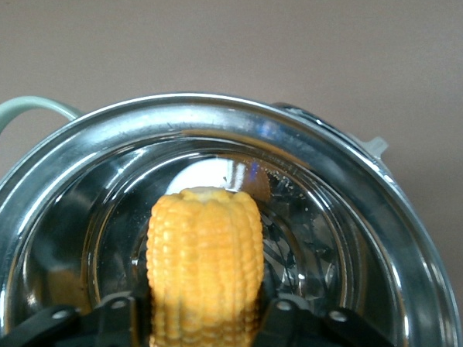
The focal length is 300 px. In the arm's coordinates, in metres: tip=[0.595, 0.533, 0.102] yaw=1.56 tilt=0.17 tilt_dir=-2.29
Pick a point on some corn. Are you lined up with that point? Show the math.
Corn: pixel (204, 248)
Going straight down, the gripper lands at: (211, 279)
Gap right in the image ≈ 0.006 m, ignoring height (the point only appears left of the landing spot because of the viewpoint)
Gap up in the image ≈ 0.029 m
Image right, in the arm's axes = (cos(yaw), sin(yaw)) = (cos(1.56), sin(1.56)) = (0.011, 1.000)
Image up, in the arm's axes = (-sin(yaw), cos(yaw)) = (-1.000, 0.011)
Move = gap right · image right + gap up · image up = 0.006 · (0.011, 1.000) + 0.029 · (-1.000, 0.011) = (-0.029, 0.006) m
Goal = tip + move = (0.595, 0.533) + (-0.029, 0.006) = (0.566, 0.539) m
Length of the move = √((-0.029)² + 0.006²) = 0.030 m
Lined up (within 0.02 m)? 0.030 ≥ 0.02, so no
